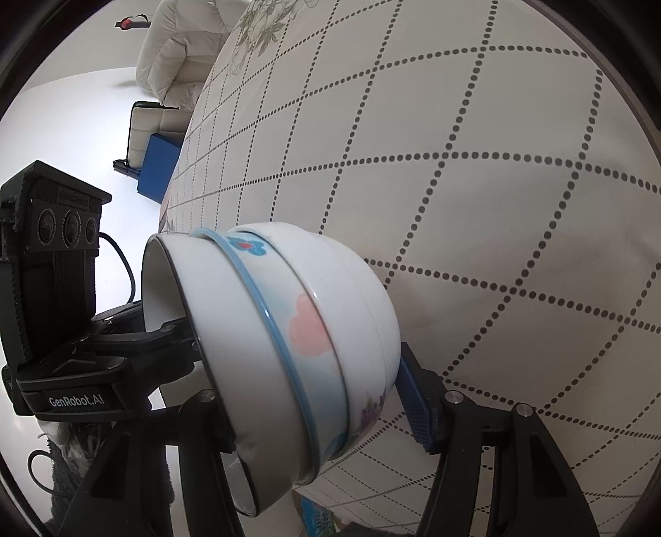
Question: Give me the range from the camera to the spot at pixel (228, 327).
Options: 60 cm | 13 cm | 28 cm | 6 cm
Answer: 6 cm

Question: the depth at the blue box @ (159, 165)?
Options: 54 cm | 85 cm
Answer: 85 cm

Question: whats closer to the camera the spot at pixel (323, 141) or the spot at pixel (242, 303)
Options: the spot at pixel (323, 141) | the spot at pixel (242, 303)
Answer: the spot at pixel (242, 303)

